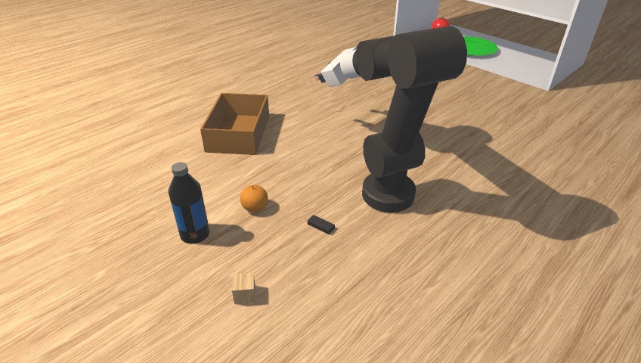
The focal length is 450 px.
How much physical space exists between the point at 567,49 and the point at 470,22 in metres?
0.674

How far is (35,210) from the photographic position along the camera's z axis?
3.445ft

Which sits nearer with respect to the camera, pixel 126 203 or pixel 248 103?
pixel 126 203

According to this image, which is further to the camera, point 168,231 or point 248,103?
point 248,103

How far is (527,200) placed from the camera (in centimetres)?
108.2

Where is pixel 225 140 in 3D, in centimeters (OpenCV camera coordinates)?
(-25.3, -11.0, 120.7)

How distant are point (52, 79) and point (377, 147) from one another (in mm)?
1268

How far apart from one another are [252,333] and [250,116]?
76.1cm

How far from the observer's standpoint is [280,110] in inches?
56.08

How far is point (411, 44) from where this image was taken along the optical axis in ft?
2.476

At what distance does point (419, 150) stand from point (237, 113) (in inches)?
25.16

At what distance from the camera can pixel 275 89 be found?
153.5 centimetres

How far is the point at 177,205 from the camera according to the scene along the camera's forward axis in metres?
0.902

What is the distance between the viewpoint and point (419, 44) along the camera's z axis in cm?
75.7

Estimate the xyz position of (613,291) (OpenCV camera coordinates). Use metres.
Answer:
(0.563, 0.211, 0.869)

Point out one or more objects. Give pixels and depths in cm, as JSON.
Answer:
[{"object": "cube", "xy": [243, 288], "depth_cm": 82.5}, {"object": "bottle", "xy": [188, 205], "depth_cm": 90.3}, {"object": "bin", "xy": [236, 118], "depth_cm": 137.7}, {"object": "block", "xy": [321, 224], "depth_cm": 99.5}]

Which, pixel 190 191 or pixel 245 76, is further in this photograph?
pixel 245 76

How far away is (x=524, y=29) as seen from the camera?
199.1cm
